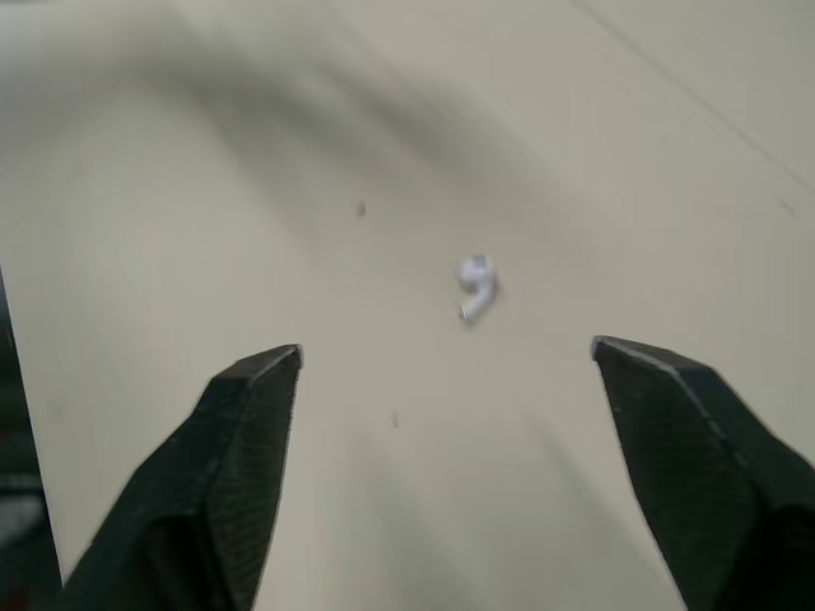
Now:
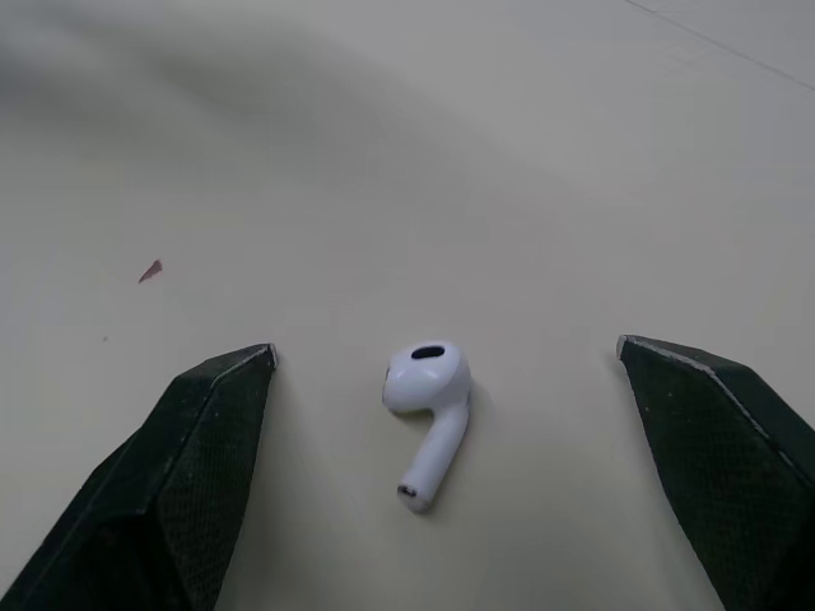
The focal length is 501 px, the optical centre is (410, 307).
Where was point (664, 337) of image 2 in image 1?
[632, 269]
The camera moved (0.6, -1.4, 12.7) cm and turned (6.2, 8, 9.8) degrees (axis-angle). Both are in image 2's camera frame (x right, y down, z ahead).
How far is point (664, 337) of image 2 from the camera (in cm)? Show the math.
In image 1: (632, 269)
Lens distortion: small
Without the rotation = (632, 269) rotated by (-6.2, -8, -9.8) degrees = (547, 294)
Shift in x = 547 - 664 = -117 px
Pixels from centre = 547 - 410 = 137 px
Depth = (focal length * move right - pixels from centre * move ahead) / shift = (501 * 0.6 - 137 * 12.7) / (-117) = (300.6 - 1739.9) / (-117) = -1439.3 / (-117) = 12.3 cm
